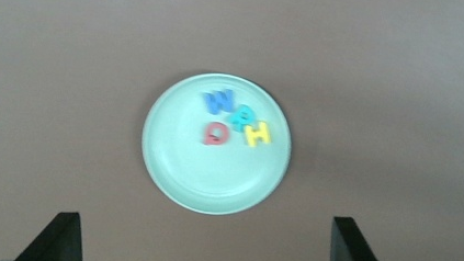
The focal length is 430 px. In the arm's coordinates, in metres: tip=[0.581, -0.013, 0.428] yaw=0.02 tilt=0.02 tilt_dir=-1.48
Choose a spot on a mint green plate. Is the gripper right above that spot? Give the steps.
Mint green plate: at (222, 168)
Going straight down, the gripper lands at: (226, 90)
Offset right in the picture ~ -0.008 m
Offset up in the picture ~ -0.113 m
Picture right, in the arm's axes = (cos(yaw), sin(yaw)) = (cos(0.02), sin(0.02)) = (1.000, 0.020)
Picture up, in the arm's axes = (-sin(yaw), cos(yaw)) = (-0.020, 1.000)
Move = offset right * picture right + offset up * picture up = -0.008 * (1.000, 0.020) + (-0.113) * (-0.020, 1.000) = (-0.006, -0.113) m
New position = tip + move = (0.581, -0.013) + (-0.006, -0.113) = (0.575, -0.126) m
Distance to move = sqrt((-0.006)**2 + (-0.113)**2) = 0.113 m
Lined up (within 0.02 m)? 0.113 >= 0.02, so no
